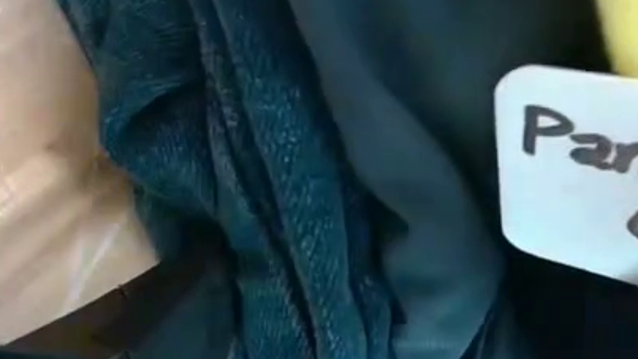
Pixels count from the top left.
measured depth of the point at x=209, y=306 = 8.0 centimeters
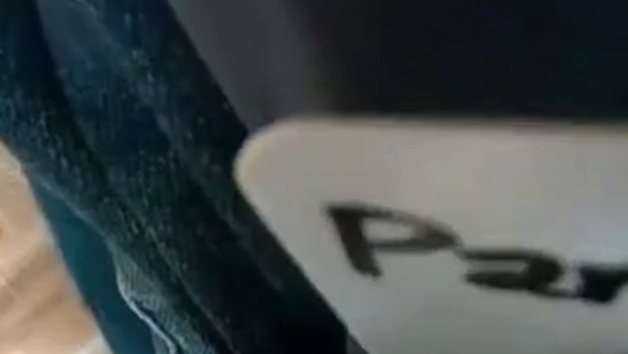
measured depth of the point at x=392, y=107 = 4.4 centimeters
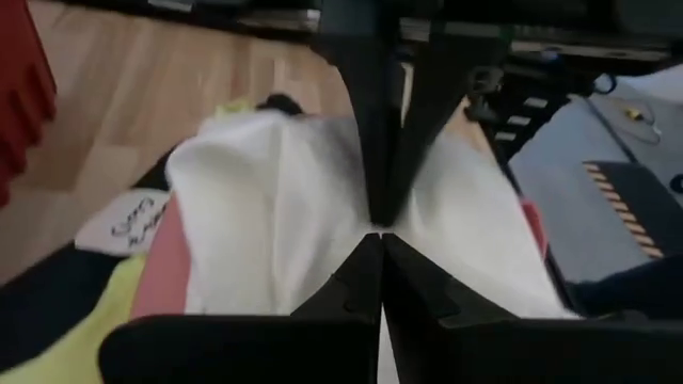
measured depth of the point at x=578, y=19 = 11.4 centimeters
